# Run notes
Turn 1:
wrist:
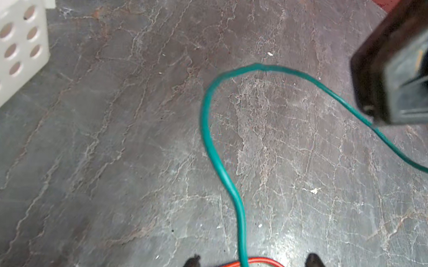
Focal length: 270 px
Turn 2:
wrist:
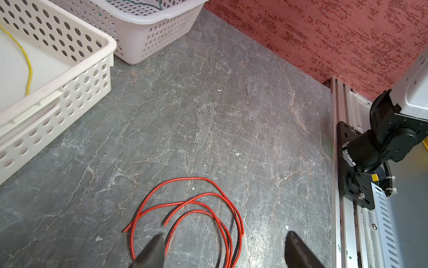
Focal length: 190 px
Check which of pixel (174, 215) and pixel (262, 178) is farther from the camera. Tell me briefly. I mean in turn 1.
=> Pixel (262, 178).
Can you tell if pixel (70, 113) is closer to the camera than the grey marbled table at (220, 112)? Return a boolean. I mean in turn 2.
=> True
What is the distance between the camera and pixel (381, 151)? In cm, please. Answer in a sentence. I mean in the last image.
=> Its depth is about 31.6 cm.
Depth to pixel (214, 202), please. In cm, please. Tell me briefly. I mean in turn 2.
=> Roughly 26.3 cm from the viewpoint.
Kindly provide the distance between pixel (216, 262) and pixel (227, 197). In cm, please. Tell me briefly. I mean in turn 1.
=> 4.0 cm or so.
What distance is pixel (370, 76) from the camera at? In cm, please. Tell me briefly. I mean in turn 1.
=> Maybe 5.7 cm.
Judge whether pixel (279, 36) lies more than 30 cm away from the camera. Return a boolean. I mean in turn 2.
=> True
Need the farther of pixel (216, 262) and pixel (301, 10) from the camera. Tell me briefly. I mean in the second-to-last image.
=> Pixel (301, 10), I'd say.
